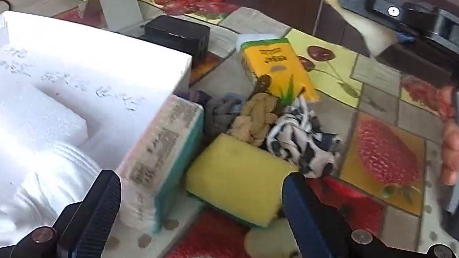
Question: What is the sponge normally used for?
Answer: It is used for scrubbing and washing dishes or surfaces.

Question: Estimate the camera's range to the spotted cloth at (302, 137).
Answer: 20 centimeters

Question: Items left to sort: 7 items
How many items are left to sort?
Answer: 7 items

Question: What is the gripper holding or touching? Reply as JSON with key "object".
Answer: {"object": "yellow and green sponge"}

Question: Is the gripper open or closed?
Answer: Open, with jaws apart

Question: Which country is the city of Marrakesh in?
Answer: Morocco

